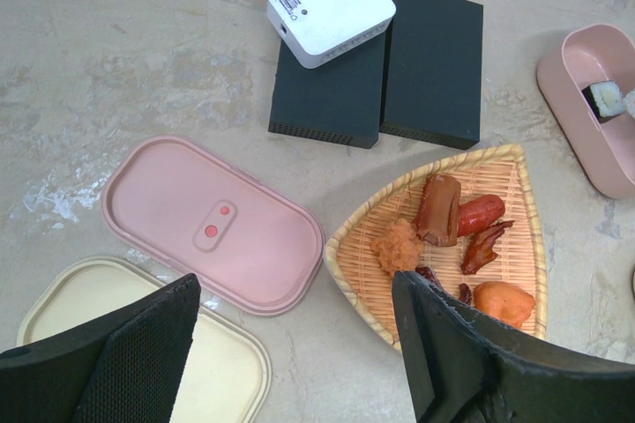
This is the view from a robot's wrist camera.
Query: In which horizontal direction must the food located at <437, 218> be translated to be centred in the frame?
Result: left
Query: Work out the camera-relative left/right, up/down and forward/back move that takes the food located at <437, 218> to the spot where the wicker tray located at <489, 169> is. Roughly is fine.
Result: 6 centimeters right; 5 centimeters up; 5 centimeters forward
Query: Is the food broader than 2 centimeters? (yes/no)
Result: yes
